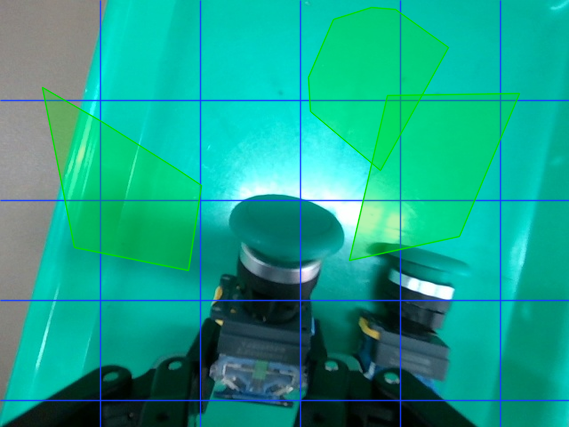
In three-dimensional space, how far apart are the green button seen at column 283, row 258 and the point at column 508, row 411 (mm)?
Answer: about 155 mm
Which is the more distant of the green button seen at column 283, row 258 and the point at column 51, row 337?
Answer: the point at column 51, row 337
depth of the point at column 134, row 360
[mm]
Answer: about 178 mm
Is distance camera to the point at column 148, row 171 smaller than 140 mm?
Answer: no
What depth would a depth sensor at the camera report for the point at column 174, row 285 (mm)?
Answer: about 180 mm
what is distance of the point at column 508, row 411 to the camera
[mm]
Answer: about 173 mm
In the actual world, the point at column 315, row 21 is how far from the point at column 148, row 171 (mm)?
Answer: about 120 mm
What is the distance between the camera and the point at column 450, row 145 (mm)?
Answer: about 183 mm
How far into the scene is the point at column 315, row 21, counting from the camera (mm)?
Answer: about 184 mm
